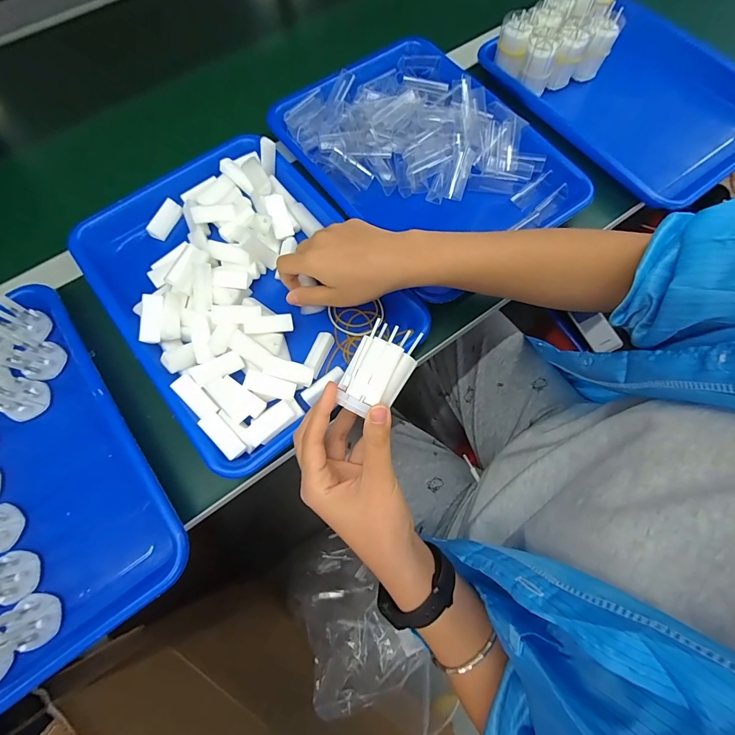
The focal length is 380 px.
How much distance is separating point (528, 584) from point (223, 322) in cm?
32.1

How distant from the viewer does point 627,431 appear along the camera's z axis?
11.49 inches

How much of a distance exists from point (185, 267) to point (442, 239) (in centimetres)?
26.1

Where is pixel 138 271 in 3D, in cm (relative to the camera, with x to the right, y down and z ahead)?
(-25.0, -10.5, 41.2)

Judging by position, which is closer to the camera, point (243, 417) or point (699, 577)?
point (699, 577)

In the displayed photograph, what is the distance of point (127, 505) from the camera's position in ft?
1.197

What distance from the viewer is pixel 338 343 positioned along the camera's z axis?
383 mm

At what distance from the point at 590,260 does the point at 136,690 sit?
61.5 cm

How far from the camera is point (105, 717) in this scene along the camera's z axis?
0.357m

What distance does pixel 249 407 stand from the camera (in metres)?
0.350

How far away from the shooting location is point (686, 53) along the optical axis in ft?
1.617

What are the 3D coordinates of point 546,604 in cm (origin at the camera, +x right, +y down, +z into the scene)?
(9.8, 12.9, 20.6)

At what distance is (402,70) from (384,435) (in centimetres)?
50.2

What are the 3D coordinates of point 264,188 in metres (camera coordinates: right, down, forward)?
(-0.116, -0.202, 0.425)

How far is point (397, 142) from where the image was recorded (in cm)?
44.0

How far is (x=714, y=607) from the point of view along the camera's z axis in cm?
17.9

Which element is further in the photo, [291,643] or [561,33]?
[291,643]

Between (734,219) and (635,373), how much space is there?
0.119m

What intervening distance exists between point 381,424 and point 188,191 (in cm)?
36.3

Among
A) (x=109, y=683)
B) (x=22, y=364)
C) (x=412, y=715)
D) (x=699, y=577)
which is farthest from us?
(x=412, y=715)

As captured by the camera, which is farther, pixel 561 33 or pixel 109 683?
pixel 561 33

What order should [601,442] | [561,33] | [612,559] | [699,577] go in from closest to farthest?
[699,577] → [612,559] → [601,442] → [561,33]

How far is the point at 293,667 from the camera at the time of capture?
602 mm
